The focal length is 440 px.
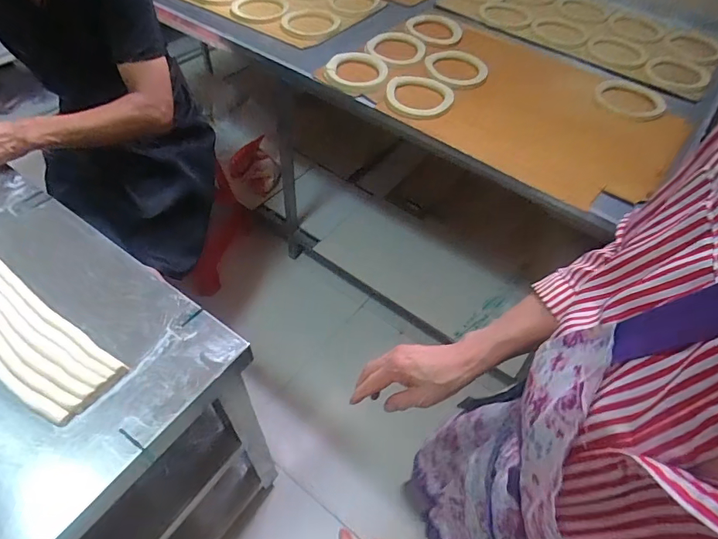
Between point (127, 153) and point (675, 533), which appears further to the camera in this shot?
point (127, 153)

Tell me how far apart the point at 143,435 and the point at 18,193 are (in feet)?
1.851

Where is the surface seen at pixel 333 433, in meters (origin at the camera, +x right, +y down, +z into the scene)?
(-0.083, 0.524, 1.403)

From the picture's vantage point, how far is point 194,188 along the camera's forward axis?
1.224 meters

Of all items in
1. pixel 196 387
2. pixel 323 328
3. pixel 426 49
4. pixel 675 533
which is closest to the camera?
pixel 675 533

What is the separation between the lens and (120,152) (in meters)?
1.085

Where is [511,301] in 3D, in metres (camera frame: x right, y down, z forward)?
(0.543, 0.114, 1.559)

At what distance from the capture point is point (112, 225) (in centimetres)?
106.4

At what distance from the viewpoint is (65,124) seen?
868mm

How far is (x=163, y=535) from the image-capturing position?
80.7cm

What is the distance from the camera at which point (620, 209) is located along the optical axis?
86.9 centimetres

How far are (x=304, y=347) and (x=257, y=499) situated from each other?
51.8 centimetres

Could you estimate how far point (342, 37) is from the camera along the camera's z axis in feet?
4.341

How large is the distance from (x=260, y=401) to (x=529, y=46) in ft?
4.501

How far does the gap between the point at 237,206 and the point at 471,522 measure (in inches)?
57.32

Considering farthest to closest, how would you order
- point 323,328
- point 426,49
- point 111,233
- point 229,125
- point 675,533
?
point 229,125, point 323,328, point 426,49, point 111,233, point 675,533

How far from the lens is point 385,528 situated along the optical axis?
4.053 ft

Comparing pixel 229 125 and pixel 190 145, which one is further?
pixel 229 125

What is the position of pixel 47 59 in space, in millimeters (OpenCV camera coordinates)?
(-724, -488, 1019)

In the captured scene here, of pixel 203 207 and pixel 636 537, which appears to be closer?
pixel 636 537

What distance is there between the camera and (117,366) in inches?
23.53

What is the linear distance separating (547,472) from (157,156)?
45.21 inches

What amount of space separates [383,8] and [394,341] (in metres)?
1.127
